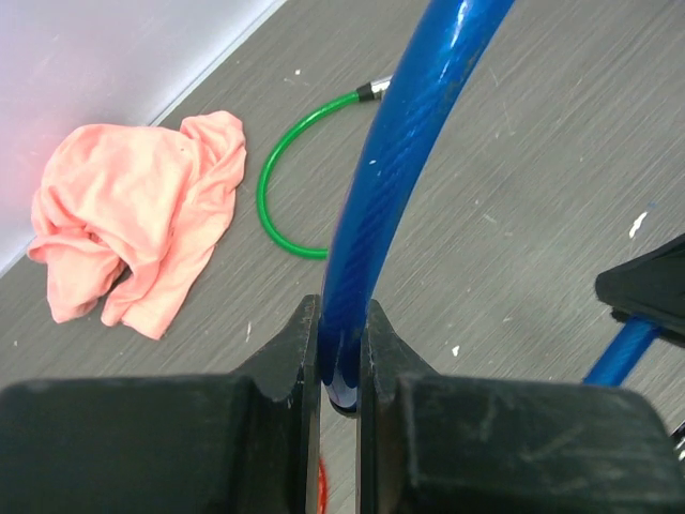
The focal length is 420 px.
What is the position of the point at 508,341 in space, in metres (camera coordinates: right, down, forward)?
(0.177, 0.087, 0.445)

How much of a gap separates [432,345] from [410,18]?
43.1 cm

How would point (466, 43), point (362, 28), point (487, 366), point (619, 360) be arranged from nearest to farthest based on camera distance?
1. point (466, 43)
2. point (619, 360)
3. point (487, 366)
4. point (362, 28)

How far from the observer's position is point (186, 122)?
56.3 cm

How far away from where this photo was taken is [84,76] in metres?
0.52

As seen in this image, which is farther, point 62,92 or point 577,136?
point 62,92

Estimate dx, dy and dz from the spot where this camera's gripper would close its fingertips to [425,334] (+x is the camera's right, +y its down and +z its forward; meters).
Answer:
(0.094, 0.067, 0.315)

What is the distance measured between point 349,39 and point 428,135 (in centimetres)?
57.3

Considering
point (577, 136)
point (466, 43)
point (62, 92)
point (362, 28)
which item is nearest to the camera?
point (466, 43)

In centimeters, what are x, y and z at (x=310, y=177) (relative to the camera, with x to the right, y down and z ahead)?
(-4.1, -10.4, 53.8)

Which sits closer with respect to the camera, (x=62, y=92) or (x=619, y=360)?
(x=619, y=360)

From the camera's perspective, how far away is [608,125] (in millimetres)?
476

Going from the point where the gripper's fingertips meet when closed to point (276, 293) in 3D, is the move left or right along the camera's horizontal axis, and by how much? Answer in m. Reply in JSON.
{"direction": "left", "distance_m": 0.078}

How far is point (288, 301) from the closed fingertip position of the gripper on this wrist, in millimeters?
364

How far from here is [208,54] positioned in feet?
2.00

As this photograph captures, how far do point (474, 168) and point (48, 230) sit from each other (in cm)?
53.0

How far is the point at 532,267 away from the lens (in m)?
0.46

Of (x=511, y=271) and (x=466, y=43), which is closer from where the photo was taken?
(x=466, y=43)

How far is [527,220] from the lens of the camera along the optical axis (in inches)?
18.52

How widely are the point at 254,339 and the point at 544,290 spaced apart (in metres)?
0.33

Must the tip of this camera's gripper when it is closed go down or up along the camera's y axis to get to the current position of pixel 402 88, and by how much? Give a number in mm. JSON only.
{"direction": "up", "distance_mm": 46}

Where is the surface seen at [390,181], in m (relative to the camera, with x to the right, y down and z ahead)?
(0.009, -0.015, 0.081)

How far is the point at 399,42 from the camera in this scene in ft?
1.83

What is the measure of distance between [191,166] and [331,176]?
7.07 inches

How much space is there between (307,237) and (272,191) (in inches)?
3.20

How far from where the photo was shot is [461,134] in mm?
510

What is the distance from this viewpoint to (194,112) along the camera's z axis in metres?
0.60
